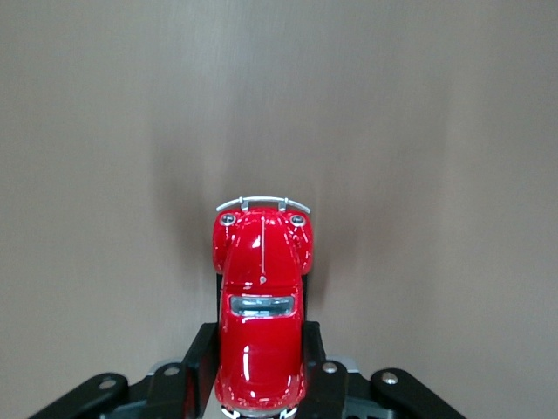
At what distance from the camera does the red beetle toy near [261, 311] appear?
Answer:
5.2 inches
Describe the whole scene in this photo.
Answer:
A shiny red toy car is held between two black gripper fingers at the bottom of the view. Behind it is a plain greyish surface with soft shadows and faint reflections. Nothing else is on the surface in view.
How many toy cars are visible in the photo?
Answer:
There is one toy car.
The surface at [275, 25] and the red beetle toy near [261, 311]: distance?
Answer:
4.9 inches
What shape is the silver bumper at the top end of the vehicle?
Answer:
It is a thin, gently curved bar.
